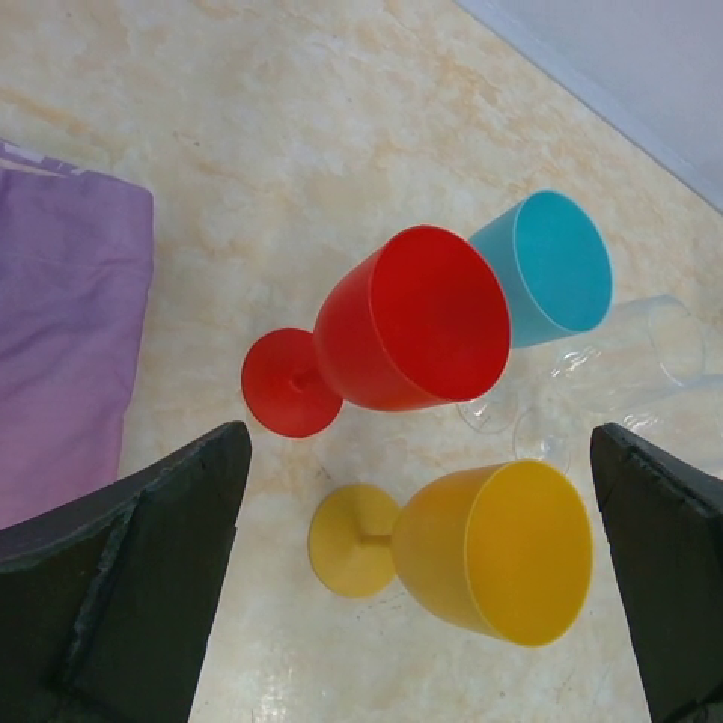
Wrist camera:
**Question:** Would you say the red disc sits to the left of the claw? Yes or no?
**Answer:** Yes

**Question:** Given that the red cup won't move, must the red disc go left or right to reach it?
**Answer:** Right

